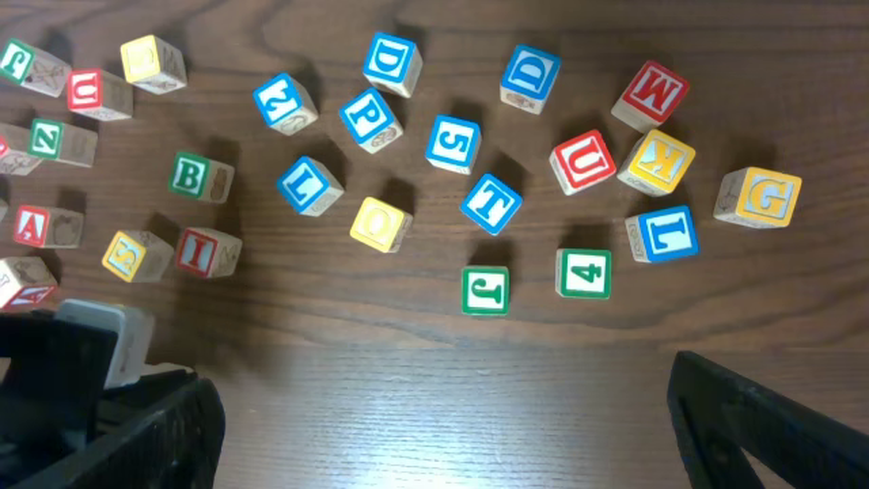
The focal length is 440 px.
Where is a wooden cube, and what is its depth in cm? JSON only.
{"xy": [137, 258], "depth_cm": 32.7}
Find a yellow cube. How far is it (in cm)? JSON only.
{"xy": [661, 155], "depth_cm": 27.0}
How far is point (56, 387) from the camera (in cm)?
21.9
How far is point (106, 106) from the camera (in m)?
0.338
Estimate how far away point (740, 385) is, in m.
0.075
